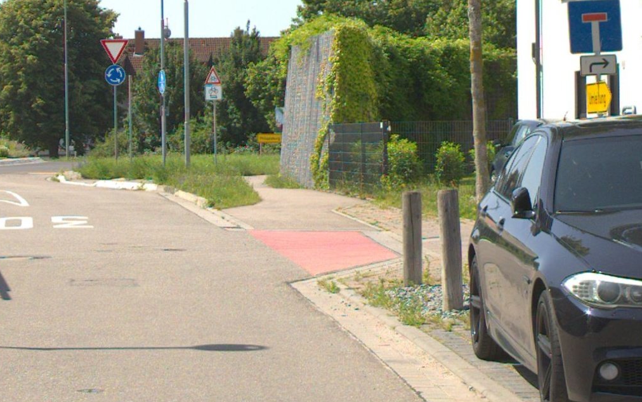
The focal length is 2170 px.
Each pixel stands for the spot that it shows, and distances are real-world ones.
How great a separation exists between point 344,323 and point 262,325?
710 millimetres

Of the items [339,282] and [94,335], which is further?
[339,282]

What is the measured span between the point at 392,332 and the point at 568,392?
5.60 metres

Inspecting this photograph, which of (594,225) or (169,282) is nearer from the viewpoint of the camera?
(594,225)

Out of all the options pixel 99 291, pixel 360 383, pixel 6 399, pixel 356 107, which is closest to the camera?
pixel 6 399

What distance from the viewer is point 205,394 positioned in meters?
12.1

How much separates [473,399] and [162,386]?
5.94ft

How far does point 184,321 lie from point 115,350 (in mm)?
2126

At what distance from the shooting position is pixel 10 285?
20025 mm

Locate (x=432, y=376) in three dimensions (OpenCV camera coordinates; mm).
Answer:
(667, 1042, 13056)

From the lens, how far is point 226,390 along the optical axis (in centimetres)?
1225

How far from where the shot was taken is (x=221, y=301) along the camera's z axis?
18.5 metres

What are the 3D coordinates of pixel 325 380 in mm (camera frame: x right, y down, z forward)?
(28, 1044, 12742)

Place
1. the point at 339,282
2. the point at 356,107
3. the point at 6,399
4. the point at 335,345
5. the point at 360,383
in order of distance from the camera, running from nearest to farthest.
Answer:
1. the point at 6,399
2. the point at 360,383
3. the point at 335,345
4. the point at 339,282
5. the point at 356,107

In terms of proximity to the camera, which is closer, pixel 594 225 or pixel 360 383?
pixel 594 225

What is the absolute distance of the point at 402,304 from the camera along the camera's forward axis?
17.4 meters

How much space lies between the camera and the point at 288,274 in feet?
72.1

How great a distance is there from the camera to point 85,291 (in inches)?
761

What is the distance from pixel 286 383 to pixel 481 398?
1.27m

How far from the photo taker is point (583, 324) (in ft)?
32.8

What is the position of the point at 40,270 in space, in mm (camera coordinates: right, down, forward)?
(-2827, 696, 21842)

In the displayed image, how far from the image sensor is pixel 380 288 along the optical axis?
19732mm

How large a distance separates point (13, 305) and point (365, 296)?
122 inches
